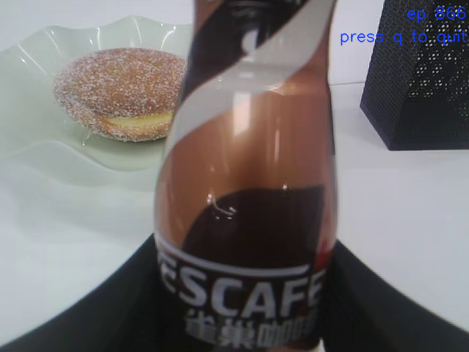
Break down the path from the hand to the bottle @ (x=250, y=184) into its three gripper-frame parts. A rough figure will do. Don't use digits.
Right: one millimetre, up: forty-one millimetres, back: thirty millimetres
